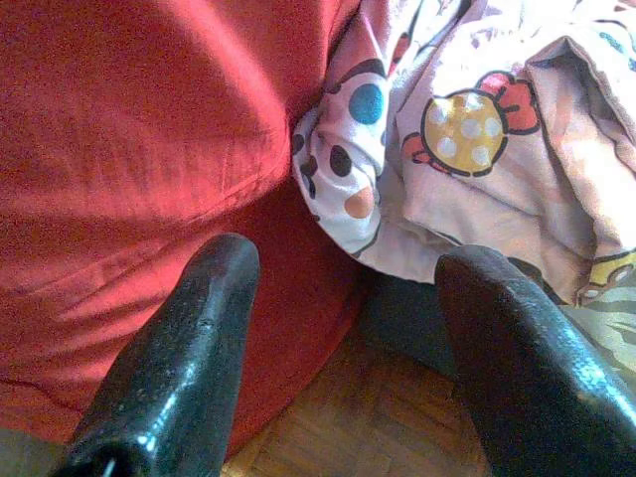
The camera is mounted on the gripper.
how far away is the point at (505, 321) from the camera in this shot 7.0 cm.
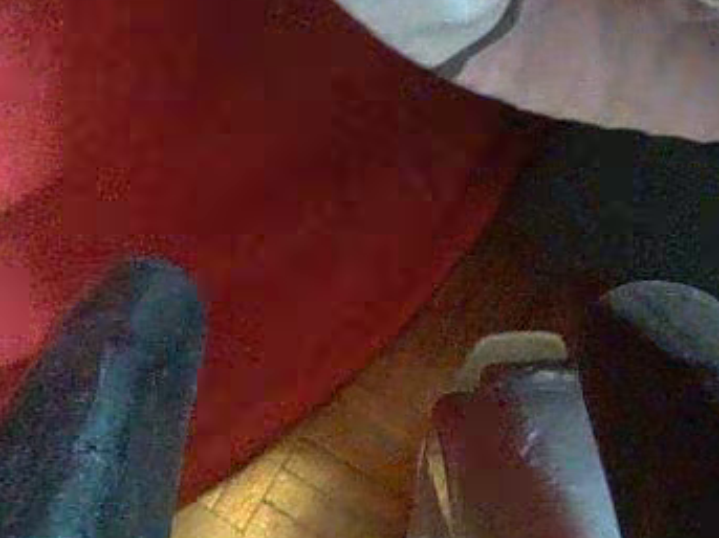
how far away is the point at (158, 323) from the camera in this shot 8.4 cm.
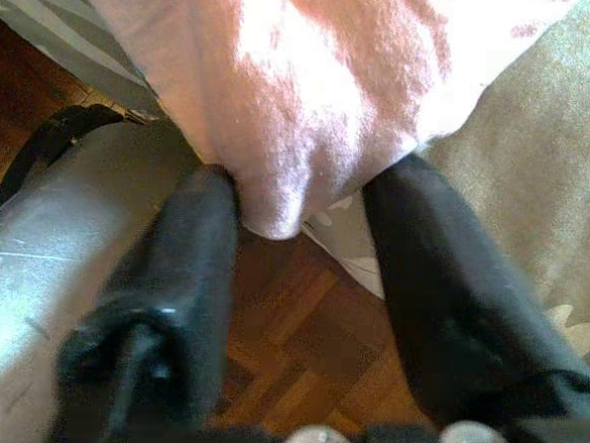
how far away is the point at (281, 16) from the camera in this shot 6.6 cm.
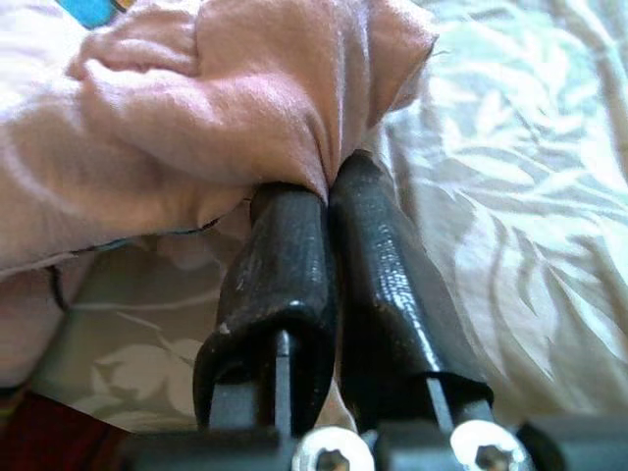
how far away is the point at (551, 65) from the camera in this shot 26.0 cm.
